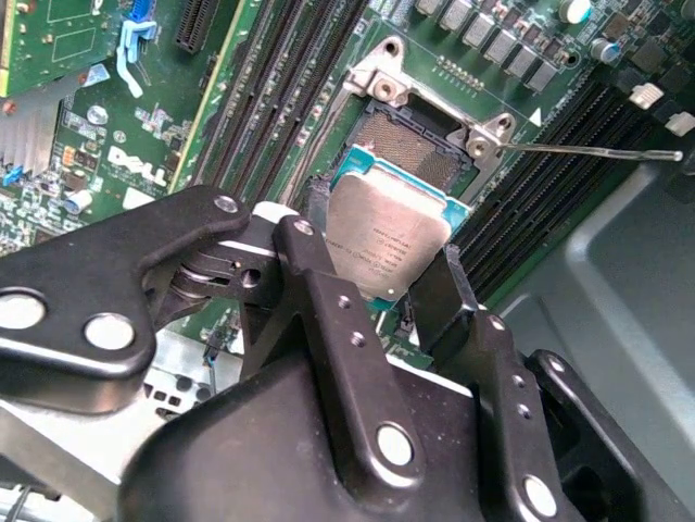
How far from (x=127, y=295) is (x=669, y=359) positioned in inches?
6.63

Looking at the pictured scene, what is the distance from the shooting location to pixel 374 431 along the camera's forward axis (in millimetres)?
60

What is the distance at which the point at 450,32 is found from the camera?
0.159 meters

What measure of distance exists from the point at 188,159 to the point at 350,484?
0.138m

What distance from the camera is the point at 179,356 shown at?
0.284 m

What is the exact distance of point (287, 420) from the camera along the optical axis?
0.063 meters

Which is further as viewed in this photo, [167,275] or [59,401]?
[167,275]

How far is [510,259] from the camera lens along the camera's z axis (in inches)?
8.37

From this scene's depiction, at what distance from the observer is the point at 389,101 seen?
172 mm

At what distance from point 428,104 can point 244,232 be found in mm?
105

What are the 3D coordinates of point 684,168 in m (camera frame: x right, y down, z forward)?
(0.135, -0.036, 0.169)

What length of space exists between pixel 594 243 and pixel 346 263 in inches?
4.95

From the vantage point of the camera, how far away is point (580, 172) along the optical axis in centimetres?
18.6

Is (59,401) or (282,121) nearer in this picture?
(59,401)

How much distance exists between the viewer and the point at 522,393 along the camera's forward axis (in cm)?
9.0

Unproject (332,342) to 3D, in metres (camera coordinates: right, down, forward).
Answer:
(-0.002, 0.014, 0.072)

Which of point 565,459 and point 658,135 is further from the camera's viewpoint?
point 658,135

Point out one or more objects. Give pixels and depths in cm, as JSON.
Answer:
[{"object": "cpu", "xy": [386, 228], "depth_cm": 14.3}]
